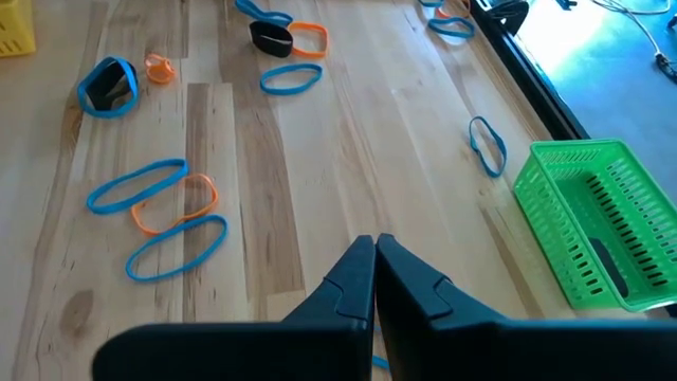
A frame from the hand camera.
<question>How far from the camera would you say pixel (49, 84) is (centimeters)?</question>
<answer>31.9 cm</answer>
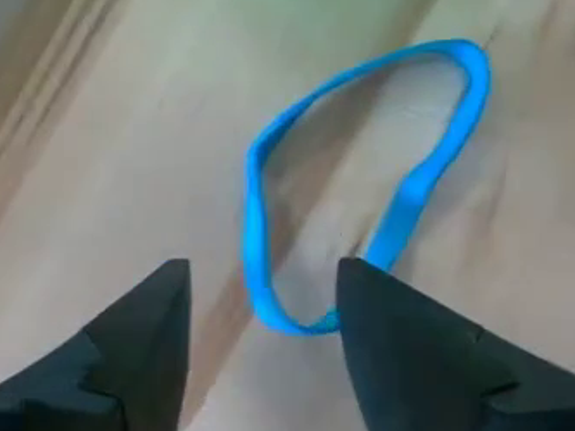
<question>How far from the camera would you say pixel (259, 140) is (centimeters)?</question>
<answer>12.2 cm</answer>
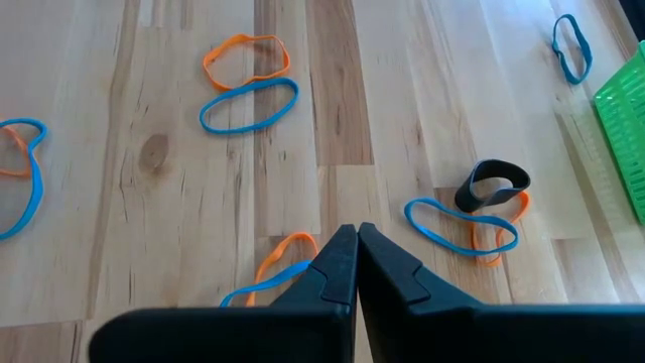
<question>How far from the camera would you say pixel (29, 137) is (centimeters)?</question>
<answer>20.5 cm</answer>
